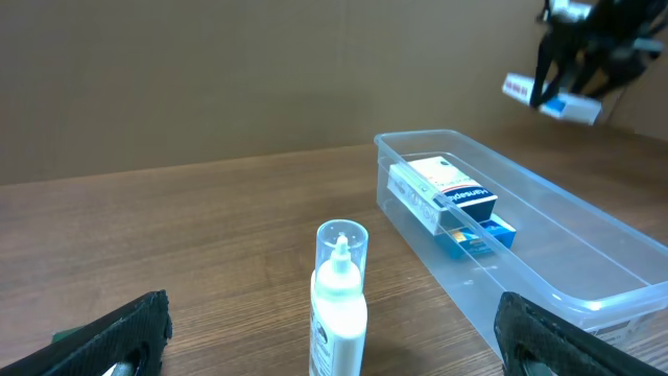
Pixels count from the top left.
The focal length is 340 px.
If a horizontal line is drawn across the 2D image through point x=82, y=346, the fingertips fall above it.
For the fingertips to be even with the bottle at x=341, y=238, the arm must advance 8.7 centimetres.
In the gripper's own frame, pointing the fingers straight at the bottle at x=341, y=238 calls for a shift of 0.4 centimetres right and 3.6 centimetres down.
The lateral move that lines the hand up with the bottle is 0.4 centimetres right.
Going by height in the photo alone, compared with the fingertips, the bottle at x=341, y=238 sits higher.
